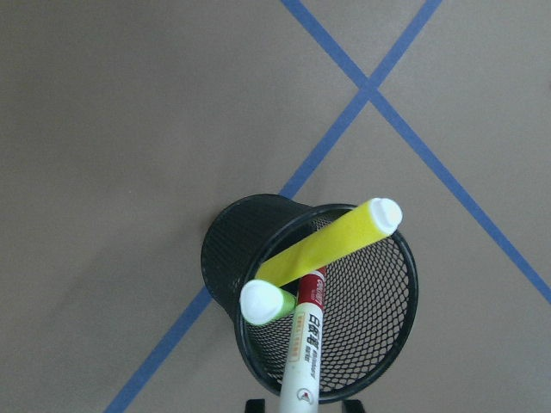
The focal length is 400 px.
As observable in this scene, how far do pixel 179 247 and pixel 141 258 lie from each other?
0.023 meters

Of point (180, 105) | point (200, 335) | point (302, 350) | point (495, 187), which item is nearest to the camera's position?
point (302, 350)

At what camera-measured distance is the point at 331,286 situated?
0.260 m

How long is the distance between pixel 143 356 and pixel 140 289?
4.2 cm

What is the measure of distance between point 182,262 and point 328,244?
4.28 inches

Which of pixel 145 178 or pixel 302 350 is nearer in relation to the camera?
pixel 302 350

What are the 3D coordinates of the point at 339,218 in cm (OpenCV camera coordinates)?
(2.7, 0.5, 17.1)

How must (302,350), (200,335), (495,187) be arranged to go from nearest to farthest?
(302,350), (200,335), (495,187)

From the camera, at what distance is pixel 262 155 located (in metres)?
0.256

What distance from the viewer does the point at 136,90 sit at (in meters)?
0.225

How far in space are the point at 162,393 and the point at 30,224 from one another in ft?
0.423

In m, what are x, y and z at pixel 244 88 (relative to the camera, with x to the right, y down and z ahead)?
(-0.019, -0.074, 0.247)

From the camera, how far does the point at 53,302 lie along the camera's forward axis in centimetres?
22.2

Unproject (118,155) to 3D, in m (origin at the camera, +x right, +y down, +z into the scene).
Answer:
(-0.089, -0.030, 0.225)

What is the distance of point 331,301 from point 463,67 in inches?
8.09

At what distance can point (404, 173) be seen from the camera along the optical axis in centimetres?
29.6

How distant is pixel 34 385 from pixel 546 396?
0.440 metres

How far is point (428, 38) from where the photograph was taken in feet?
0.952

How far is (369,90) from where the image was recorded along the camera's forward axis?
10.94 inches

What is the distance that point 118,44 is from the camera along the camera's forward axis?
0.219m

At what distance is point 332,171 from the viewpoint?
0.275 metres

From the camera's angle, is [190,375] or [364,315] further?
[190,375]

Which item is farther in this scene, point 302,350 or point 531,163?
point 531,163
